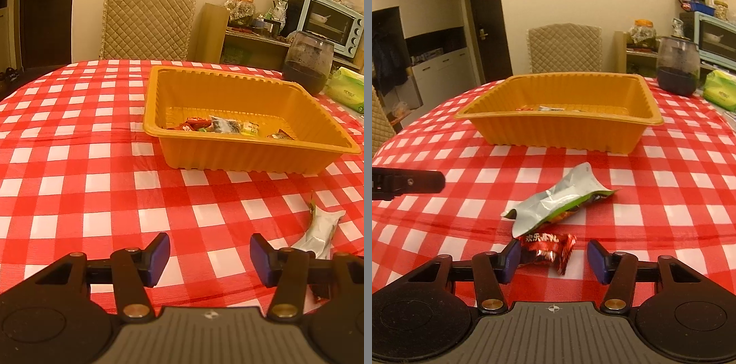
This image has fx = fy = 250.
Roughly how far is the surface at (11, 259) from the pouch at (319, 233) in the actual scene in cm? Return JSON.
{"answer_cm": 28.7}
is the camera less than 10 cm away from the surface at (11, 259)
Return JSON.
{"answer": false}
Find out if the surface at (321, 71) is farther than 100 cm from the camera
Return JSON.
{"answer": false}
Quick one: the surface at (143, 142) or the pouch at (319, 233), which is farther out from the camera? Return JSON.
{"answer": "surface at (143, 142)"}
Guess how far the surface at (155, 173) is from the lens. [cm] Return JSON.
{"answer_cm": 28.7}
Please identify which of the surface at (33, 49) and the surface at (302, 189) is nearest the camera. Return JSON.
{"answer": "surface at (302, 189)"}
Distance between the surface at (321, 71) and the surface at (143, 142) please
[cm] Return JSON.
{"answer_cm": 50.3}
